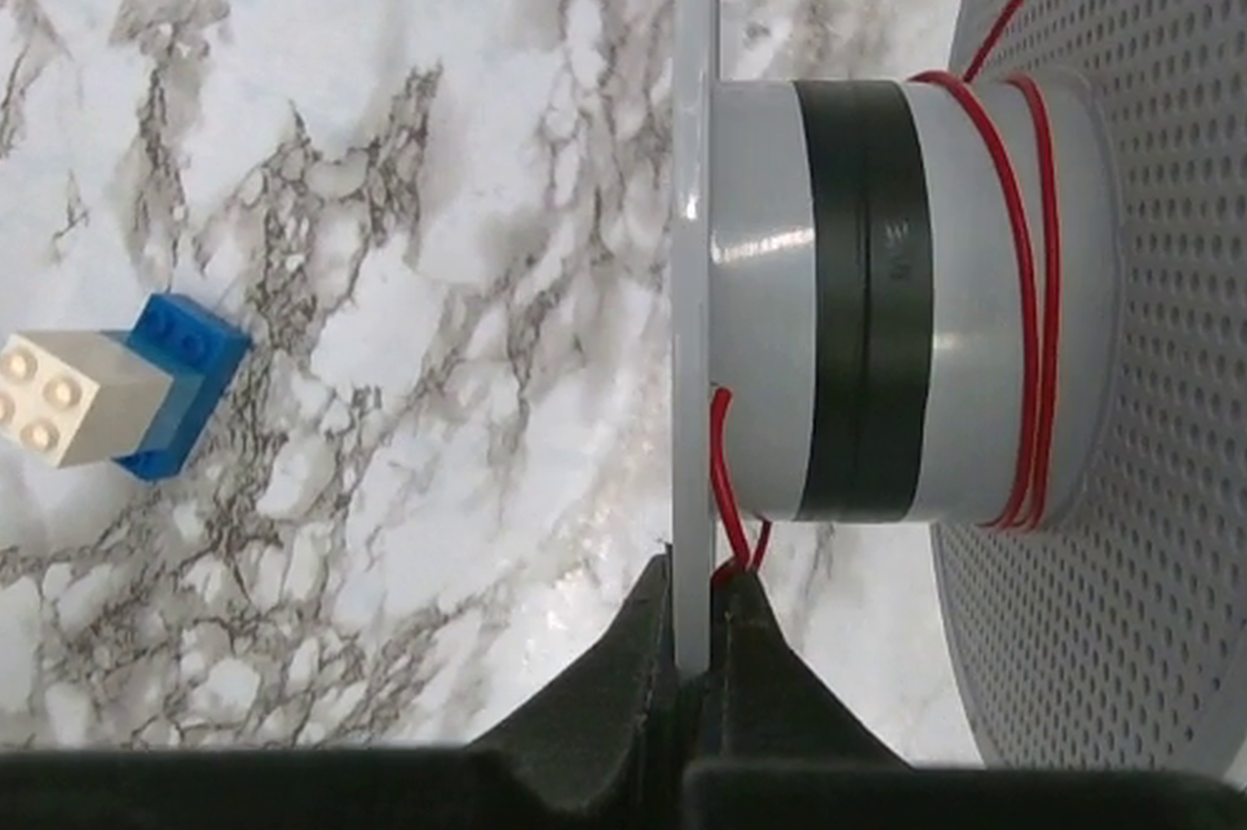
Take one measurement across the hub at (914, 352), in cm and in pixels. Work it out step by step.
Actual size ≈ 7.2 cm
Endpoints: (914, 84), (914, 520)
Size in pixels = 520 - 84 = 436 px
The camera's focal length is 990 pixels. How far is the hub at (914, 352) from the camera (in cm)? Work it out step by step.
Distance = focal length * actual size / size in pixels = 990 * 7.2 / 436 = 16.3 cm
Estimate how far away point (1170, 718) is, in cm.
12.5
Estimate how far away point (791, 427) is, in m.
0.153
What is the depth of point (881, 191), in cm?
15.1
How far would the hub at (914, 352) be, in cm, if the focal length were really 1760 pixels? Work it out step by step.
Distance = focal length * actual size / size in pixels = 1760 * 7.2 / 436 = 29.1 cm
